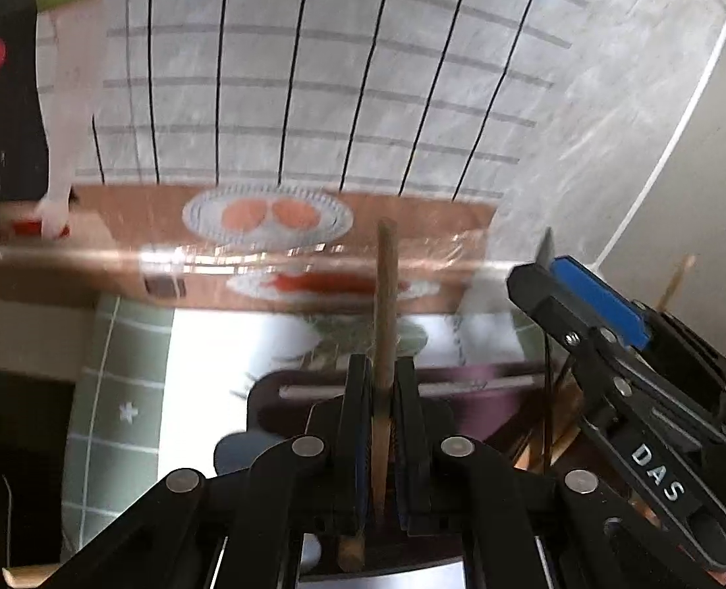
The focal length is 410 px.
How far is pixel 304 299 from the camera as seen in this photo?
1.033 ft

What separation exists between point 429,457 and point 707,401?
0.452ft

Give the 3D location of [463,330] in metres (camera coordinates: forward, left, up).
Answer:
(0.351, -0.088, -0.033)

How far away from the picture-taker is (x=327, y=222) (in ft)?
0.910

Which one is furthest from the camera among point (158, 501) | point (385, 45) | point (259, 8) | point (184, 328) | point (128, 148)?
point (184, 328)

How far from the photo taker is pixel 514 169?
262 millimetres

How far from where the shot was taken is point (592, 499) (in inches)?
2.41

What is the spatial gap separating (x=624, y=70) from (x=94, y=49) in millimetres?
332

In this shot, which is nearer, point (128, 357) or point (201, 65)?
point (201, 65)

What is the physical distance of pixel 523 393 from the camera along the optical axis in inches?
7.89

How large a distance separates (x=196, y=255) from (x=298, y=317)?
96 millimetres

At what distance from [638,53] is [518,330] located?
0.860ft

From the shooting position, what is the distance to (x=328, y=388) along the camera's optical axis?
0.180m

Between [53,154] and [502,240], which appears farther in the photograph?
[502,240]

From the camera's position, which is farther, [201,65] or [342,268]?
[342,268]

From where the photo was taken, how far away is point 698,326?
24.2cm

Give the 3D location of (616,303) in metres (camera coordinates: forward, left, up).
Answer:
(0.156, -0.113, -0.006)

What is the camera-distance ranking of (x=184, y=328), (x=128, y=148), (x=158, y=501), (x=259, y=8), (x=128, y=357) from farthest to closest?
(x=184, y=328) > (x=128, y=357) > (x=128, y=148) > (x=259, y=8) > (x=158, y=501)

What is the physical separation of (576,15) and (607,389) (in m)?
0.212

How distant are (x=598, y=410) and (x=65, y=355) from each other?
338 mm

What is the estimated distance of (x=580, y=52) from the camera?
7.63 inches

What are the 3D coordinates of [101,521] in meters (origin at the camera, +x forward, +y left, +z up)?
(0.182, 0.160, -0.143)

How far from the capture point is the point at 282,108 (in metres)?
0.208
